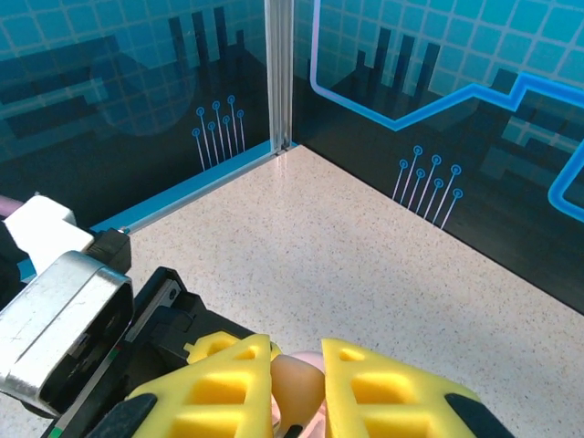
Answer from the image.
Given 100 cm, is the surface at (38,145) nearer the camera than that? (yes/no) Yes.
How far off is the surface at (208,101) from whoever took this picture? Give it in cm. 70.1 cm, roughly.
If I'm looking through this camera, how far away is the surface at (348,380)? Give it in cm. It's 6.8 cm away.
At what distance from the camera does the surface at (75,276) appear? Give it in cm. Roughly 11.1 cm from the viewpoint.
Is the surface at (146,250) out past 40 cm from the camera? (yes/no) Yes.
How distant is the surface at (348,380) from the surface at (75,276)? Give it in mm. Straight line: 91 mm.
